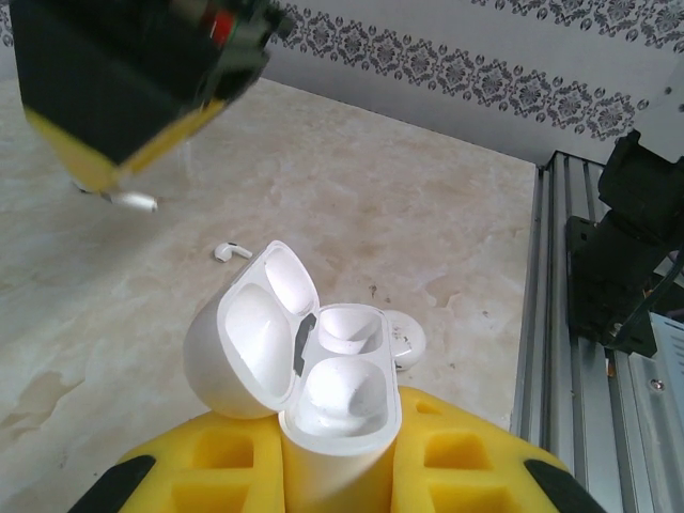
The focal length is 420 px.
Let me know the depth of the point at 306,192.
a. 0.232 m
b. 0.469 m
b
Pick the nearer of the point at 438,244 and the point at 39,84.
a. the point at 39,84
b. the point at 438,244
a
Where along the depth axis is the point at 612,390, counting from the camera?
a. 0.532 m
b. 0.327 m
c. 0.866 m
b
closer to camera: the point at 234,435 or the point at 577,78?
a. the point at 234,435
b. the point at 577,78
a
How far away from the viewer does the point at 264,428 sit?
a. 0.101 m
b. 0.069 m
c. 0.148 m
b
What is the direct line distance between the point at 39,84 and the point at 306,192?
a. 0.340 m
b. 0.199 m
a
